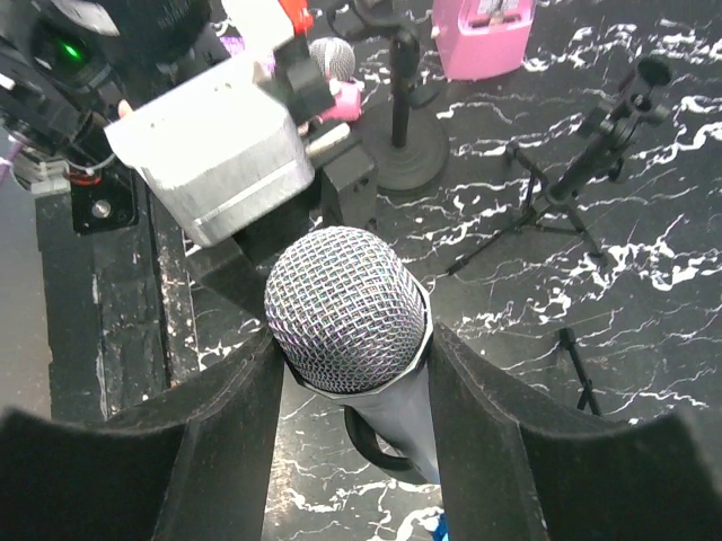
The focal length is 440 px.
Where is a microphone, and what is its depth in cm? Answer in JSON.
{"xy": [346, 310], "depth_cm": 11.5}
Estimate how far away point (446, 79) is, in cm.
52.1
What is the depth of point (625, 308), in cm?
46.3
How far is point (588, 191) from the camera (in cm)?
49.1
